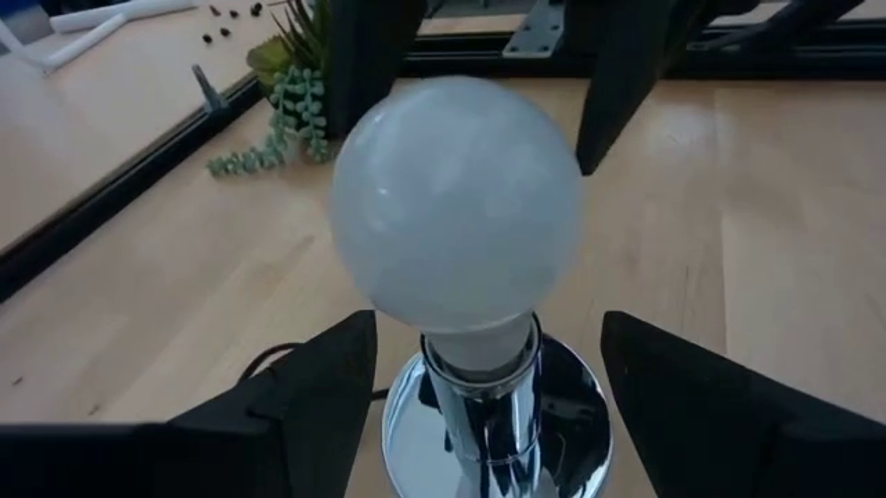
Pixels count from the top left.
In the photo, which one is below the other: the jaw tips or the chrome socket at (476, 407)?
The chrome socket at (476, 407)
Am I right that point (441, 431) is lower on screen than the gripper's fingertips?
Yep
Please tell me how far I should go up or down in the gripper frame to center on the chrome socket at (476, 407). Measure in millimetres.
Down 44 millimetres
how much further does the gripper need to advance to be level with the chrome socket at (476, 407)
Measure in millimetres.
26 millimetres
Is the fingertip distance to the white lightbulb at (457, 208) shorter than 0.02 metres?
Nope
